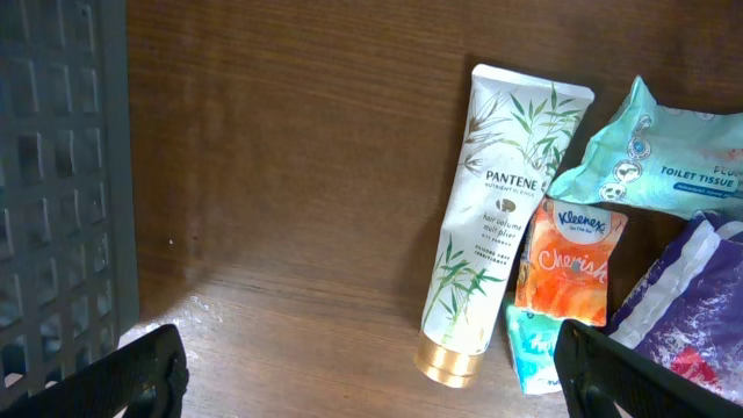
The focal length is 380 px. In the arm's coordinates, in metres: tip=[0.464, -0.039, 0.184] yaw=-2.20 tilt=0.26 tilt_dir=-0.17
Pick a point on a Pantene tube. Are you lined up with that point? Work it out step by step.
Pantene tube: at (527, 109)
Going straight down, the gripper lands at: (402, 199)
Gap right in the picture ≈ 0.078 m
Gap up in the picture ≈ 0.064 m
Picture right, in the arm's axes = (cos(yaw), sin(yaw)) = (cos(-2.20), sin(-2.20)) = (-0.589, -0.808)
Picture up, in the arm's axes = (-sin(yaw), cos(yaw)) = (0.808, -0.589)
Move = gap right × picture right + gap up × picture up = 0.078 × (-0.589, -0.808) + 0.064 × (0.808, -0.589) = (0.006, -0.101) m
Target = tip + move = (0.464, -0.039) + (0.006, -0.101) = (0.470, -0.140) m
Length of the move = √(0.006² + (-0.101)²) = 0.101 m
Lined up (within 0.02 m)? 0.101 ≥ 0.02, so no
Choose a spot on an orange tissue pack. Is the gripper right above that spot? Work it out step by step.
Orange tissue pack: at (574, 236)
Going straight down, the gripper lands at: (402, 199)
Gap right in the picture ≈ 0.112 m
Gap up in the picture ≈ -0.014 m
Picture right, in the arm's axes = (cos(yaw), sin(yaw)) = (cos(-2.20), sin(-2.20)) = (-0.589, -0.808)
Picture up, in the arm's axes = (-sin(yaw), cos(yaw)) = (0.808, -0.589)
Move = gap right × picture right + gap up × picture up = 0.112 × (-0.589, -0.808) + (-0.014) × (0.808, -0.589) = (-0.077, -0.082) m
Target = tip + move = (0.464, -0.039) + (-0.077, -0.082) = (0.387, -0.121) m
Length of the move = √((-0.077)² + (-0.082)²) = 0.112 m
Lined up (within 0.02 m)? 0.112 ≥ 0.02, so no
